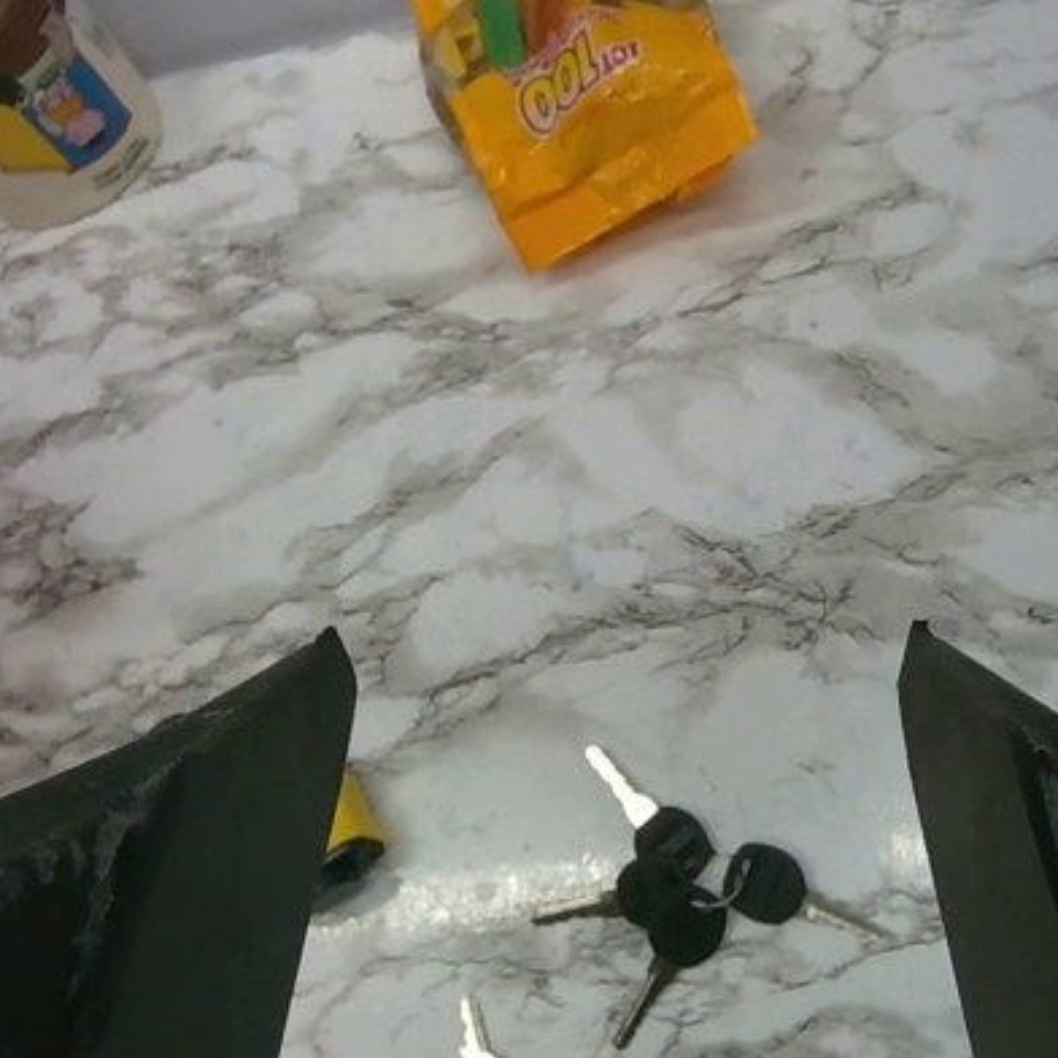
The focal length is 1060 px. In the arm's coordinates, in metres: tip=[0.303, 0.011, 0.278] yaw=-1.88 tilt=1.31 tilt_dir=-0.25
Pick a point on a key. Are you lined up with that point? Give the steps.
Key: pixel (762, 875)
Where the gripper would land if lowered straight down: (803, 876)
Offset right in the image ≈ -0.015 m
Offset up in the image ≈ 0.001 m
Image right, in the arm's axes = (cos(yaw), sin(yaw)) = (cos(-1.88), sin(-1.88)) = (-0.304, -0.953)
Image up, in the arm's axes = (-sin(yaw), cos(yaw)) = (0.953, -0.304)
Move = offset right * image right + offset up * image up = -0.015 * (-0.304, -0.953) + 0.001 * (0.953, -0.304) = (0.006, 0.014) m
Target = tip + move = (0.303, 0.011) + (0.006, 0.014) = (0.309, 0.025) m
Distance to move = sqrt(0.006^2 + 0.014^2) = 0.015 m
Lined up (within 0.02 m)? 0.015 < 0.02, so yes
